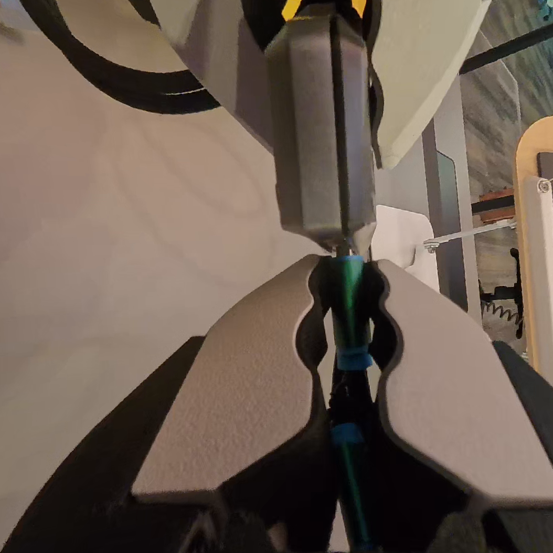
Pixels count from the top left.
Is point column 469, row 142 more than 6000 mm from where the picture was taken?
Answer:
No.
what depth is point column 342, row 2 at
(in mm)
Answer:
Approx. 108 mm.
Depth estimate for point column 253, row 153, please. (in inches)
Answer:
Approx. 14.1 in.
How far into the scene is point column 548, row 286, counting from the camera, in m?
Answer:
Approx. 0.348 m.
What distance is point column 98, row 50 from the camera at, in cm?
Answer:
Approx. 28.2 cm.
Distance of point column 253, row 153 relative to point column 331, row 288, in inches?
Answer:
Approx. 10.4 in.
